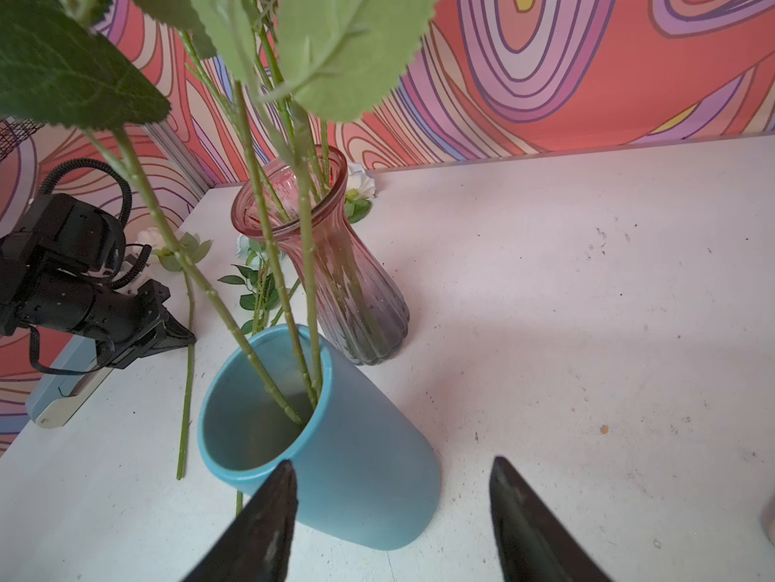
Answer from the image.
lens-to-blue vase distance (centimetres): 17
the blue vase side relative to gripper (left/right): left
